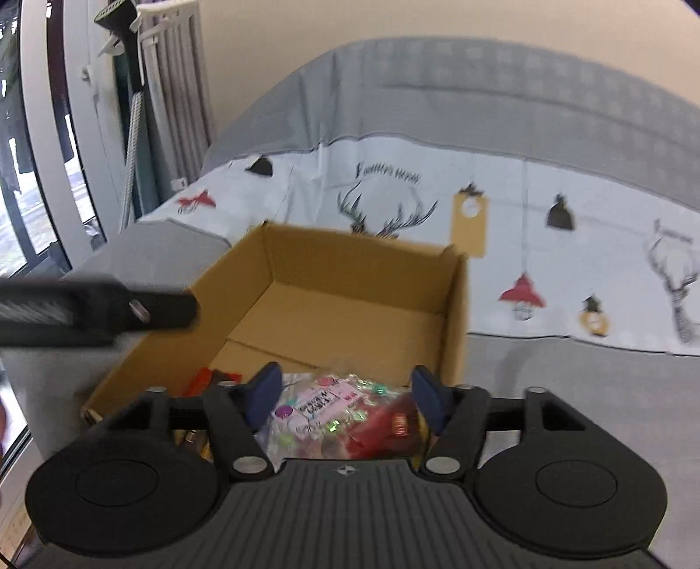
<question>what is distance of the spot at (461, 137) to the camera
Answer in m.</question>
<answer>0.516</answer>
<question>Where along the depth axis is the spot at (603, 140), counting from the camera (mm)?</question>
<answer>427</answer>
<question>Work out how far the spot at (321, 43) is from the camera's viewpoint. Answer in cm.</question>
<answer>65.2</answer>
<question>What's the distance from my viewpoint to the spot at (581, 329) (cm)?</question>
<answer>41.8</answer>
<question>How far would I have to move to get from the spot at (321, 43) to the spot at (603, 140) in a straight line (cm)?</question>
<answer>69.2</answer>
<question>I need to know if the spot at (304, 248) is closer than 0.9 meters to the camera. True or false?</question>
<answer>True.</answer>
